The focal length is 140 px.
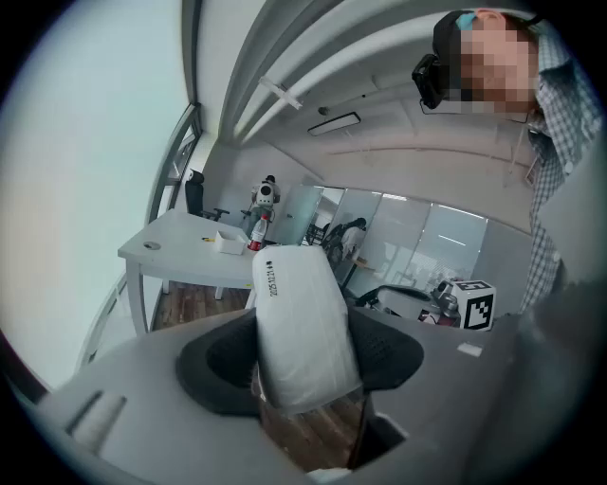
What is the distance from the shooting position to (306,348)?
6.8 cm

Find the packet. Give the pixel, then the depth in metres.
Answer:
(298, 312), 0.078 metres

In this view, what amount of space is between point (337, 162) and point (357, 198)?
1.530m

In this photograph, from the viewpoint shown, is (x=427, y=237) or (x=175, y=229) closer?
(x=175, y=229)

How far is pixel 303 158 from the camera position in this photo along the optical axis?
3808 mm

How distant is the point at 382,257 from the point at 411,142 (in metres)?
2.484

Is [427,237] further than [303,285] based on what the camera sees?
Yes

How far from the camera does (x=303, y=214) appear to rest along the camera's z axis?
4446 mm

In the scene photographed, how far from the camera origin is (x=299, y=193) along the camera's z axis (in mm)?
4104

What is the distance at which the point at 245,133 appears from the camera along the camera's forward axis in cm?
208.1

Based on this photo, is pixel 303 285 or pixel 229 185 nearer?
pixel 303 285

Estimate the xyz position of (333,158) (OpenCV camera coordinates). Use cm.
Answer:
(98.8, -266.4, 423.4)

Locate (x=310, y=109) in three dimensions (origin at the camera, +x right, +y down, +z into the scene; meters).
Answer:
(0.155, -2.650, 2.289)

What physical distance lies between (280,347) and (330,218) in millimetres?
4075

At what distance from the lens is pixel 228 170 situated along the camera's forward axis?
113.10 inches

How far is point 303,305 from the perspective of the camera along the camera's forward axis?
79mm

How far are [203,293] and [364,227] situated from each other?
316.0 cm

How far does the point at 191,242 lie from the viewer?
1.828 ft
